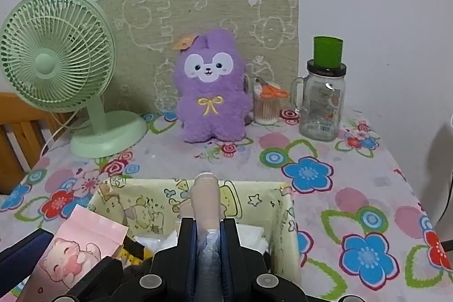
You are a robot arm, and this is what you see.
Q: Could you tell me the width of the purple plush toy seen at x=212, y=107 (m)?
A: 0.125 meters
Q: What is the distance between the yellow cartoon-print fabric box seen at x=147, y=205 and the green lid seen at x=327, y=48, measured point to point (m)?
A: 0.365 meters
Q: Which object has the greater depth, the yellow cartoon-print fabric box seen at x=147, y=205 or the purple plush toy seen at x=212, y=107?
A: the purple plush toy
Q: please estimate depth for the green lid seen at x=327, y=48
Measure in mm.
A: 400 millimeters
